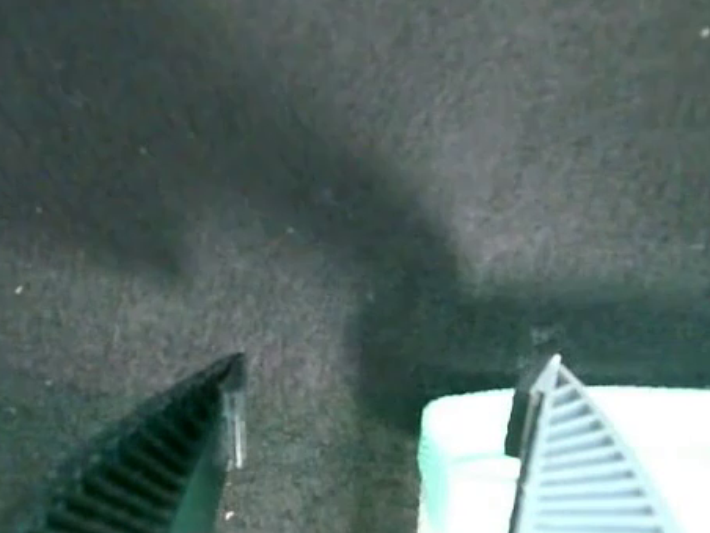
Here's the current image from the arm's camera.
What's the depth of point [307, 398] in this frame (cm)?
16.3
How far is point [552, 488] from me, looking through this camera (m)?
0.098
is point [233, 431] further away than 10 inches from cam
no
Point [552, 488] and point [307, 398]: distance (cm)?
7.5
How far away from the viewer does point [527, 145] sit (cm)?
15.0
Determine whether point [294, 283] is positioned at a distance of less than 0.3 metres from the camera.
yes
